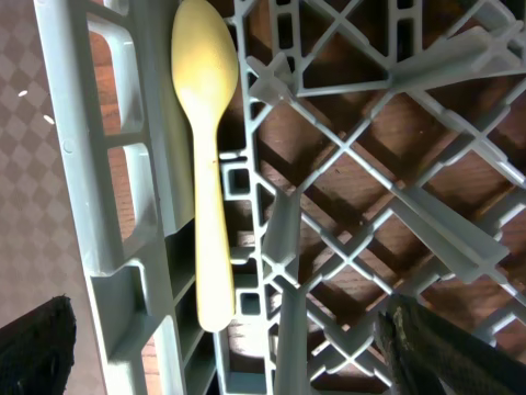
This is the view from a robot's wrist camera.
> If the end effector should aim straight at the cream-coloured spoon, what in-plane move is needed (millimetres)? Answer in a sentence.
Correction is 8 mm left and 61 mm up.
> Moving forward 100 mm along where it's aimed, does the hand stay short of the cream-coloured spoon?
No.
